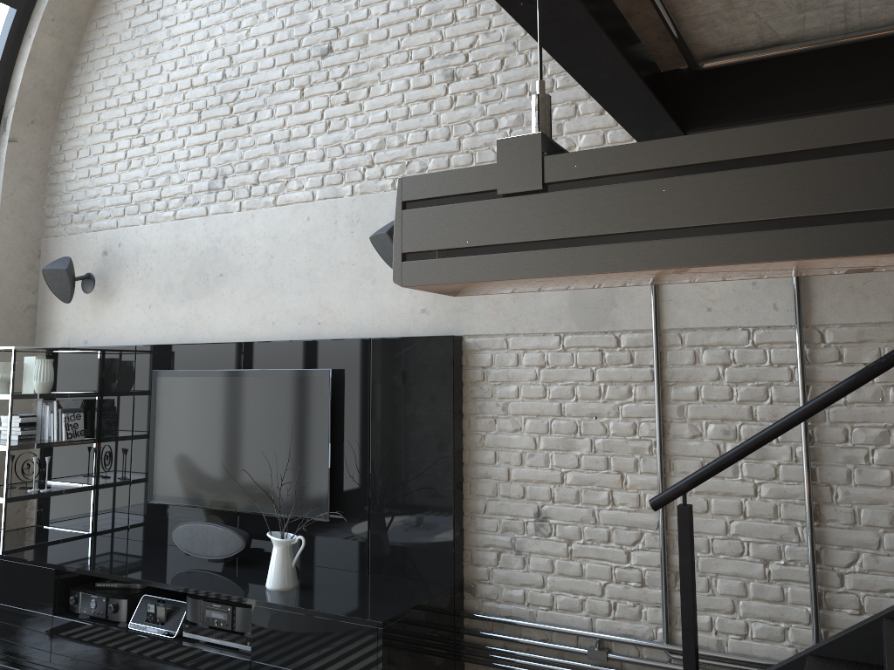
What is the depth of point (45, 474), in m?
4.620
